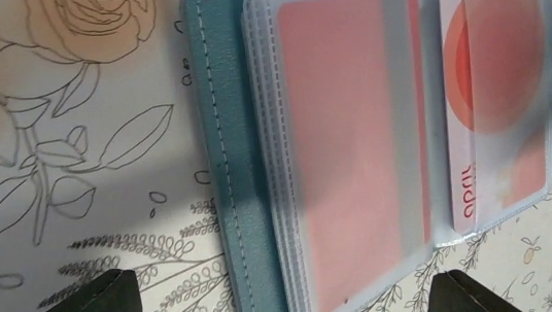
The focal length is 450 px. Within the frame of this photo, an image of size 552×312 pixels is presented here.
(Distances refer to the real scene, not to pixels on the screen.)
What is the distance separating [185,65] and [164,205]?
34 millimetres

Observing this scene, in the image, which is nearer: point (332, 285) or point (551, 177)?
point (332, 285)

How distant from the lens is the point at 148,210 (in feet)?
0.349

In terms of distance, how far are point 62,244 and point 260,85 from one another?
0.056 m

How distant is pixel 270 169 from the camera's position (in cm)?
11.0

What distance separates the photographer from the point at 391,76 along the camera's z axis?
4.99 inches

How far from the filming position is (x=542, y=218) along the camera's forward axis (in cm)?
22.1

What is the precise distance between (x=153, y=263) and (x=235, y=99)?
0.145 feet

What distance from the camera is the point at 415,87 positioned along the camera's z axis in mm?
133

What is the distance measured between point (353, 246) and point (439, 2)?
78mm

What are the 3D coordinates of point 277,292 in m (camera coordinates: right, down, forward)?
(0.000, 0.037, 0.124)

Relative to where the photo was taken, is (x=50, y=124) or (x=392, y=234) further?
(x=392, y=234)

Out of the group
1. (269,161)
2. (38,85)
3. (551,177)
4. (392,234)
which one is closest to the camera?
(38,85)

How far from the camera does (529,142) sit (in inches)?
6.67

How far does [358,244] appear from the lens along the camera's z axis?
0.428ft

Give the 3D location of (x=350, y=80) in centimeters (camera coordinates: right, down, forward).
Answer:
(2.0, -2.0, 11.8)

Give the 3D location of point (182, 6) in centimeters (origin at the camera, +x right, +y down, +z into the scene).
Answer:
(-2.1, -3.4, 10.1)

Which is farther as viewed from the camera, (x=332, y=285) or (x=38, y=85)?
(x=332, y=285)

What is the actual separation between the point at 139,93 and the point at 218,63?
0.76 inches

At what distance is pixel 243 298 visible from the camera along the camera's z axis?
12.1cm

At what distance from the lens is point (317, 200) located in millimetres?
118

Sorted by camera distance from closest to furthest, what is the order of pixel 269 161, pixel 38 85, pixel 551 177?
pixel 38 85 → pixel 269 161 → pixel 551 177
